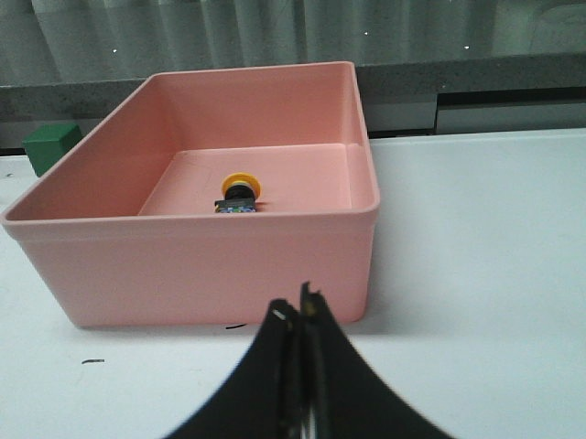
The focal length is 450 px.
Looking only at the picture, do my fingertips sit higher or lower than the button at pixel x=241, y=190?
Lower.
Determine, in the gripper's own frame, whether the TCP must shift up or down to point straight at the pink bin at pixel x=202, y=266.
Down.
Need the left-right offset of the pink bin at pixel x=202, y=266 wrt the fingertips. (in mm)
Left by 61 millimetres.
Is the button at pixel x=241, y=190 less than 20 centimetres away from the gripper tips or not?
No.
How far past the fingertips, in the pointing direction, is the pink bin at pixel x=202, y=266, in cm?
16.4 centimetres.
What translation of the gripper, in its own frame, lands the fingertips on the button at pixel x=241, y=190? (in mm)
Left by 51 millimetres; down by 62 millimetres; forward by 305 millimetres.
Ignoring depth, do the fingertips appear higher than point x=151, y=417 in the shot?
Yes.
